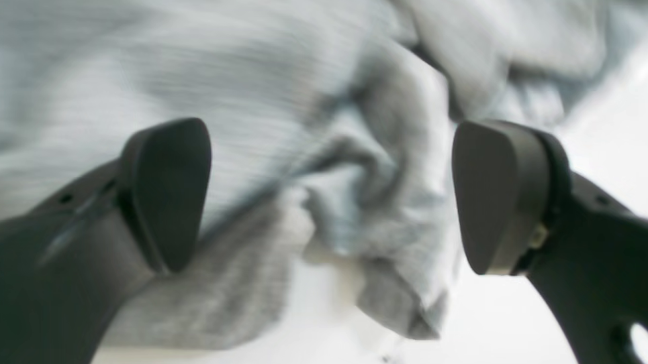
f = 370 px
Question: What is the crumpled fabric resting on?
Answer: A plain white surface.

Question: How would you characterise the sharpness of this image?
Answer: Soft and rather blurry.

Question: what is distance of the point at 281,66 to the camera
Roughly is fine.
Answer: Roughly 0.17 meters from the viewpoint.

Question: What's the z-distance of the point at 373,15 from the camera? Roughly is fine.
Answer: 0.18 meters.

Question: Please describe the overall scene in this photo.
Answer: A crumpled piece of grey fabric lies on a white surface, extending towards the upper left of the view. Two dark gripper fingers enter from the left and right edges, with open space between them. No object is clearly held between the fingers.

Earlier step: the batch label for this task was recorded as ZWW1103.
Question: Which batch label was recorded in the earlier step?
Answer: The recorded batch label was ZWW1103.

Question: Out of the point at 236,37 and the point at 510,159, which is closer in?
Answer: the point at 510,159

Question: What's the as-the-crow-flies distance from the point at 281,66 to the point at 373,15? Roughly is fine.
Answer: I get 0.05 meters.

